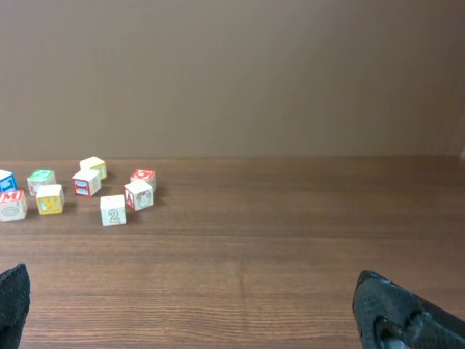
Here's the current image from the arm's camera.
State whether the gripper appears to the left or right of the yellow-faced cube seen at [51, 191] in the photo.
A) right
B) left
A
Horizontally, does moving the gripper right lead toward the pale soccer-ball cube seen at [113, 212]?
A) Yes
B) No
B
